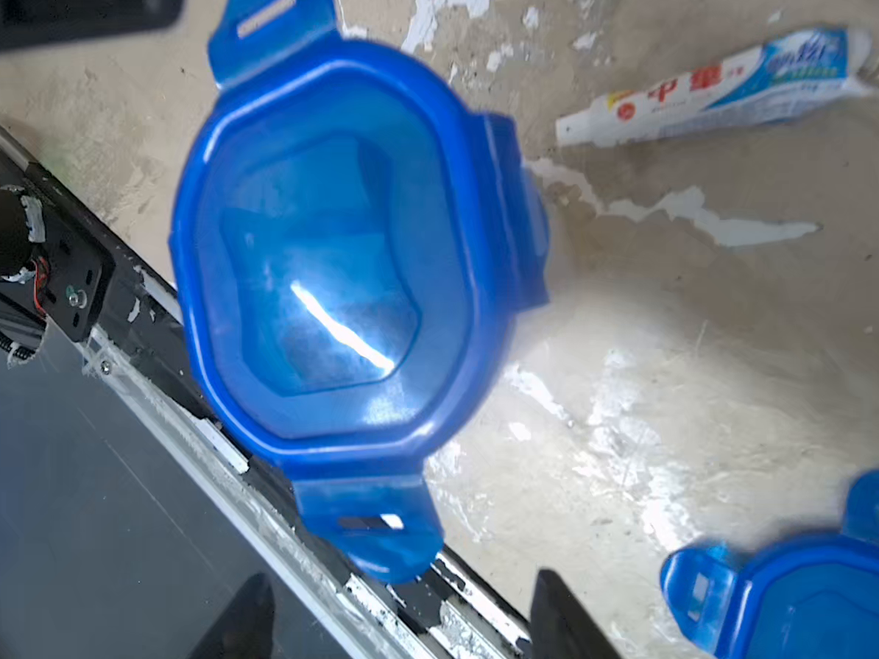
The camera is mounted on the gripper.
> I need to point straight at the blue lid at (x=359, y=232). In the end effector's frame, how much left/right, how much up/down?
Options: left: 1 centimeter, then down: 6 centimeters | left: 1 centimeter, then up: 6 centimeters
left: 1 centimeter, then up: 6 centimeters
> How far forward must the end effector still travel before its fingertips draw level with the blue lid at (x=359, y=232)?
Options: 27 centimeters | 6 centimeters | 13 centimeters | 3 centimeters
3 centimeters
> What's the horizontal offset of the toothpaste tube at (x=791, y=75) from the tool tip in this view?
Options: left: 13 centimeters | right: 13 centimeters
right: 13 centimeters
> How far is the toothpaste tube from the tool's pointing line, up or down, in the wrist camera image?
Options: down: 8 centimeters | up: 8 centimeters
up: 8 centimeters
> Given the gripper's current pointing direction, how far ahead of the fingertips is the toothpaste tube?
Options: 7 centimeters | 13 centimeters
13 centimeters
